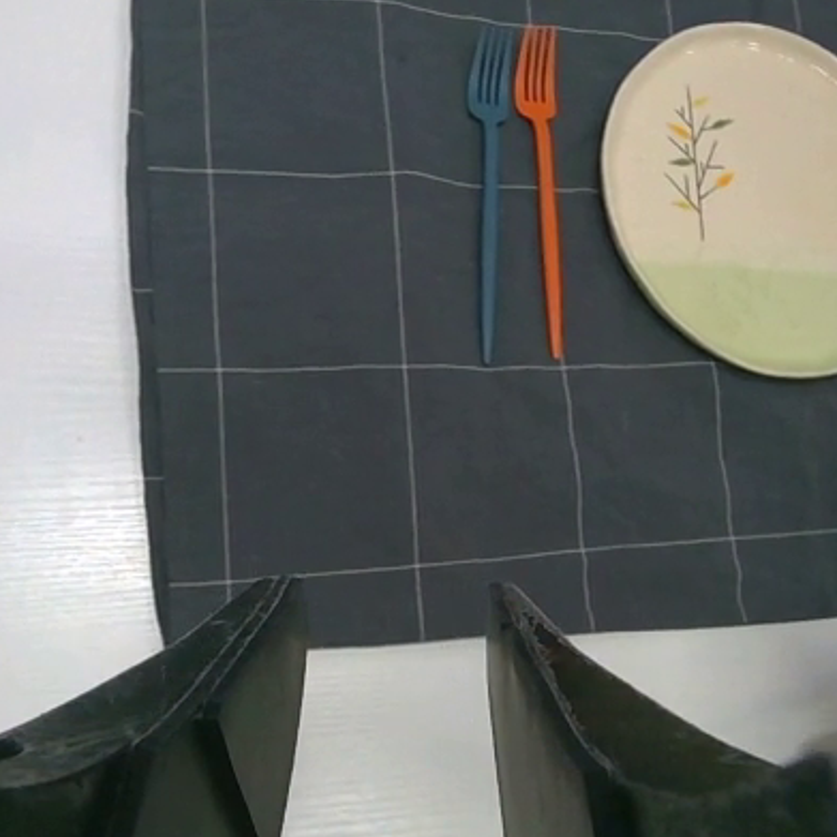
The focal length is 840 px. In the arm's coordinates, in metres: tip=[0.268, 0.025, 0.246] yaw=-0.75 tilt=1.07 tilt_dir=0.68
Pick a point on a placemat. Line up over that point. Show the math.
Placemat: pixel (649, 484)
Spot straight below the gripper: (284, 622)
Gap right in the picture ≈ 0.184 m
Gap up in the picture ≈ 0.072 m
Picture right, in the arm's axes = (cos(yaw), sin(yaw)) = (cos(-0.75), sin(-0.75)) = (0.732, -0.682)
Picture up, in the arm's axes = (-sin(yaw), cos(yaw)) = (0.682, 0.732)
Move = gap right * picture right + gap up * picture up = 0.184 * (0.732, -0.682) + 0.072 * (0.682, 0.732) = (0.184, -0.073) m
Goal = tip + move = (0.268, 0.025) + (0.184, -0.073) = (0.452, -0.048) m
Length of the move = sqrt(0.184^2 + (-0.073)^2) = 0.198 m
Lined up already (within 0.02 m)? 0.198 >= 0.02, so no
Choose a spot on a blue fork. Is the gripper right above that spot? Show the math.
Blue fork: pixel (491, 67)
Spot straight below the gripper: (284, 622)
Gap right in the picture ≈ 0.100 m
Gap up in the picture ≈ 0.292 m
Picture right, in the arm's axes = (cos(yaw), sin(yaw)) = (cos(-0.75), sin(-0.75)) = (0.732, -0.682)
Picture up, in the arm's axes = (-sin(yaw), cos(yaw)) = (0.682, 0.732)
Move = gap right * picture right + gap up * picture up = 0.100 * (0.732, -0.682) + 0.292 * (0.682, 0.732) = (0.272, 0.146) m
Goal = tip + move = (0.268, 0.025) + (0.272, 0.146) = (0.540, 0.171) m
Length of the move = sqrt(0.272^2 + 0.146^2) = 0.309 m
Lined up (within 0.02 m)? 0.309 >= 0.02, so no
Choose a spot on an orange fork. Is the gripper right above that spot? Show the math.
Orange fork: pixel (534, 82)
Spot straight below the gripper: (284, 622)
Gap right in the picture ≈ 0.123 m
Gap up in the picture ≈ 0.289 m
Picture right, in the arm's axes = (cos(yaw), sin(yaw)) = (cos(-0.75), sin(-0.75)) = (0.732, -0.682)
Picture up, in the arm's axes = (-sin(yaw), cos(yaw)) = (0.682, 0.732)
Move = gap right * picture right + gap up * picture up = 0.123 * (0.732, -0.682) + 0.289 * (0.682, 0.732) = (0.287, 0.128) m
Goal = tip + move = (0.268, 0.025) + (0.287, 0.128) = (0.555, 0.153) m
Length of the move = sqrt(0.287^2 + 0.128^2) = 0.314 m
Lined up (within 0.02 m)? 0.314 >= 0.02, so no
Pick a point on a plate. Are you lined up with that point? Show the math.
Plate: pixel (763, 185)
Spot straight below the gripper: (284, 622)
Gap right in the picture ≈ 0.261 m
Gap up in the picture ≈ 0.247 m
Picture right, in the arm's axes = (cos(yaw), sin(yaw)) = (cos(-0.75), sin(-0.75)) = (0.732, -0.682)
Picture up, in the arm's axes = (-sin(yaw), cos(yaw)) = (0.682, 0.732)
Move = gap right * picture right + gap up * picture up = 0.261 * (0.732, -0.682) + 0.247 * (0.682, 0.732) = (0.360, 0.003) m
Goal = tip + move = (0.268, 0.025) + (0.360, 0.003) = (0.628, 0.028) m
Length of the move = sqrt(0.360^2 + 0.003^2) = 0.360 m
Lined up (within 0.02 m)? 0.360 >= 0.02, so no
